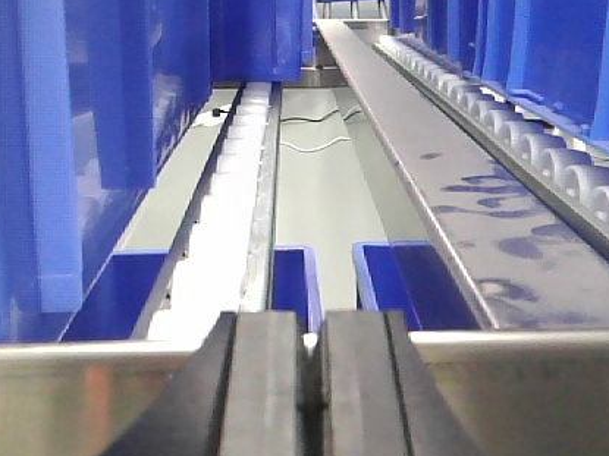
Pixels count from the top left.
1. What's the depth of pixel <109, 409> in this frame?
About 0.166 metres from the camera.
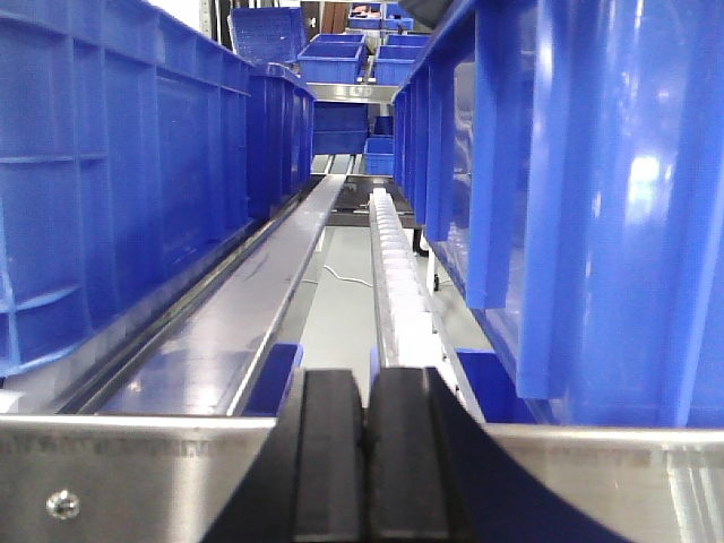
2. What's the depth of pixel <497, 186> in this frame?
About 0.262 metres from the camera.
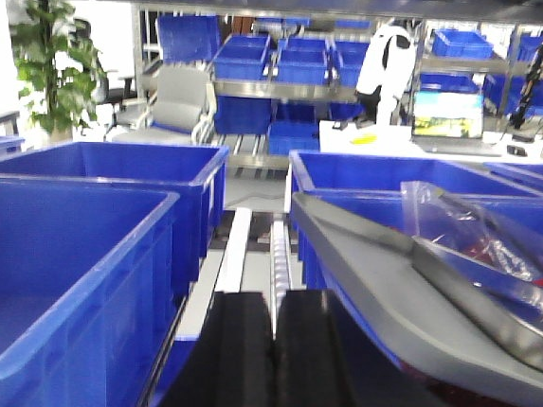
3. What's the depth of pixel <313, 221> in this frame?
About 0.464 metres from the camera.
